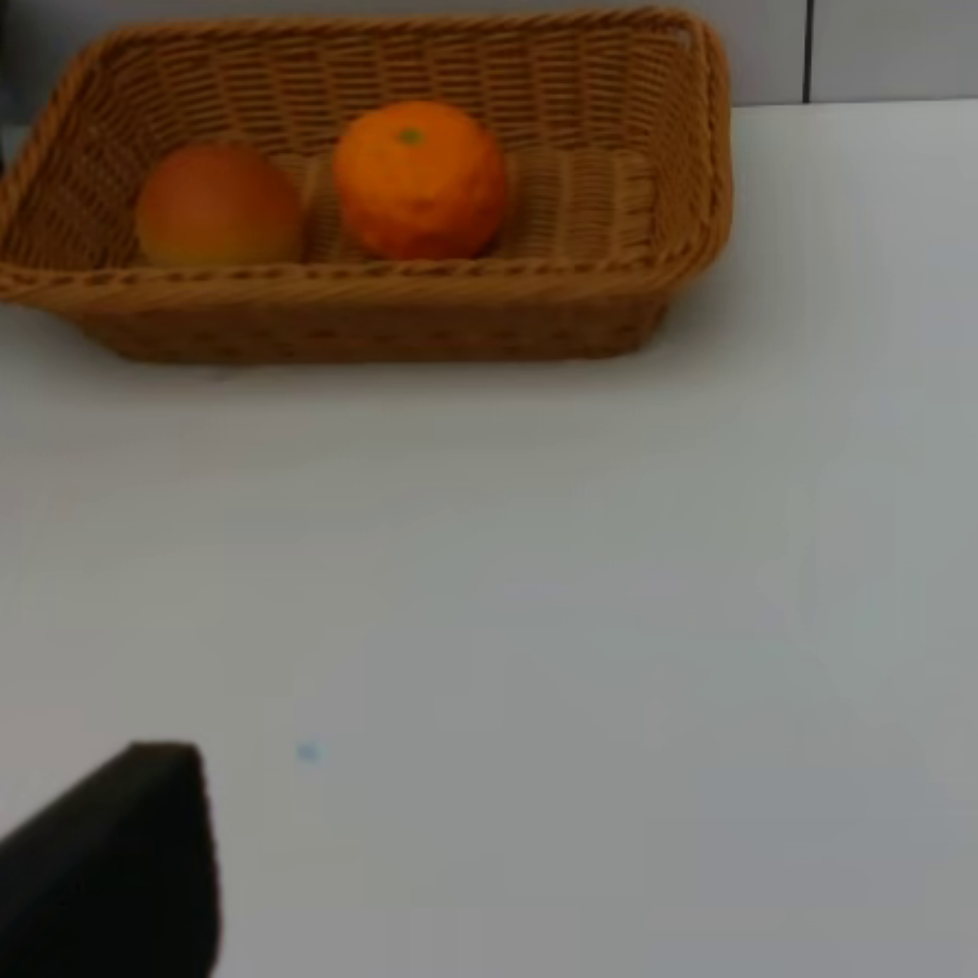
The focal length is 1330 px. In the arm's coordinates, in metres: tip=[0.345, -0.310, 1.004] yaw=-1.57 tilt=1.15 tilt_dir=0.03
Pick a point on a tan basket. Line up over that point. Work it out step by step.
Tan basket: at (382, 321)
Going straight down, the gripper lands: below the image
Offset right in the image ≈ -0.110 m
Offset up in the image ≈ 0.343 m
Image right, in the arm's axes = (cos(yaw), sin(yaw)) = (cos(-1.57), sin(-1.57)) = (0.001, -1.000)
Image up, in the arm's axes = (-sin(yaw), cos(yaw)) = (1.000, 0.001)
Move = offset right × image right + offset up × image up = -0.110 × (0.001, -1.000) + 0.343 × (1.000, 0.001) = (0.343, 0.110) m
Target = tip + move = (0.345, -0.310) + (0.343, 0.110) = (0.688, -0.200) m
Distance to move = √(0.343² + 0.110²) = 0.360 m
Lined up already (within 0.02 m)? 0.360 ≥ 0.02, so no
